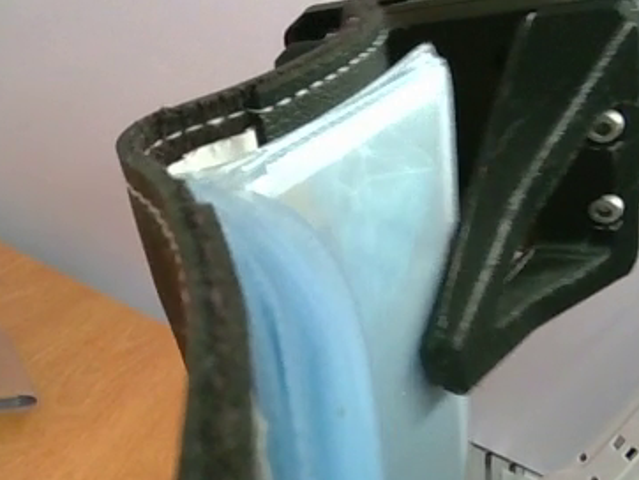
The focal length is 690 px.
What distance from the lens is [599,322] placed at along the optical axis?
0.74m

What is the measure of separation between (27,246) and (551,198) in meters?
0.81

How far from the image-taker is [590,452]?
45.8 cm

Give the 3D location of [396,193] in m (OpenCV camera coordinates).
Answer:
(0.012, -0.007, 0.112)

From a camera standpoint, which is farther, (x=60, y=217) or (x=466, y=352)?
(x=60, y=217)

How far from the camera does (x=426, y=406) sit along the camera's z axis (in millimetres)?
121

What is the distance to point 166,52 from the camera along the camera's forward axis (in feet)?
2.50

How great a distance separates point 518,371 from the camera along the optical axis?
2.538 feet

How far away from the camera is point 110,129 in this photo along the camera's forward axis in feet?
2.61

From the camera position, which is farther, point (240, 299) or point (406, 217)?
point (406, 217)

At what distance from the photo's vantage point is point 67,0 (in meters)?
0.77

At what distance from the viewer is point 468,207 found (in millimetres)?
128

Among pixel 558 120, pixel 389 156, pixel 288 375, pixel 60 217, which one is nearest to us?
pixel 288 375

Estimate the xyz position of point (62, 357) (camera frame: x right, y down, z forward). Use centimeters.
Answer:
(-25.3, 11.5, 65.5)

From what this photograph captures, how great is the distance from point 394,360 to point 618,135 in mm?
74

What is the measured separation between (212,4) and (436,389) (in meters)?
0.69

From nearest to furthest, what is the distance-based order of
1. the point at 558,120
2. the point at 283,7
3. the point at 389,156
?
1. the point at 389,156
2. the point at 558,120
3. the point at 283,7

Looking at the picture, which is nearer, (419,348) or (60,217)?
(419,348)

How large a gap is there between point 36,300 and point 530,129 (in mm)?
696

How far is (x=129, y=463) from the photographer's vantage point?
56.0 centimetres

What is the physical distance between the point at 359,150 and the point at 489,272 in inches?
1.38

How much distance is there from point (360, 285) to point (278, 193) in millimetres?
22

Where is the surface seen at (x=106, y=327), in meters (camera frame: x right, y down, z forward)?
(-0.234, 0.096, 0.737)
